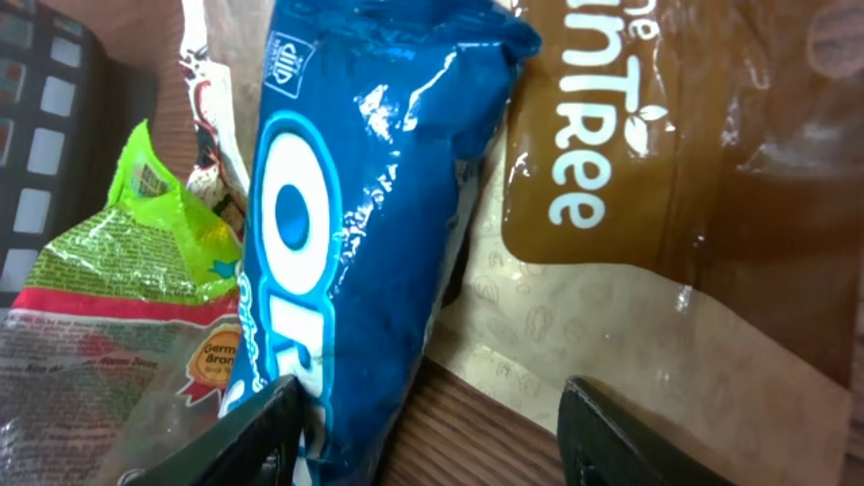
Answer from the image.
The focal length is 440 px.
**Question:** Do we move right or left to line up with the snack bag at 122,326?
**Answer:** left

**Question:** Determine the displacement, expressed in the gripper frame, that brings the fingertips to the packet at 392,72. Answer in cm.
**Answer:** left 0.6 cm, then up 6.6 cm, then forward 0.8 cm

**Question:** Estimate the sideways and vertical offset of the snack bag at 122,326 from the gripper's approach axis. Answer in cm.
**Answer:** left 11.3 cm, then down 2.4 cm

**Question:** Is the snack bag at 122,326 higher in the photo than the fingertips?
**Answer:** yes

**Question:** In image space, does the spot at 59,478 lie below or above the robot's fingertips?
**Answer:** below

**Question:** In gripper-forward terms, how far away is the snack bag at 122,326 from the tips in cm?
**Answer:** 6.0 cm

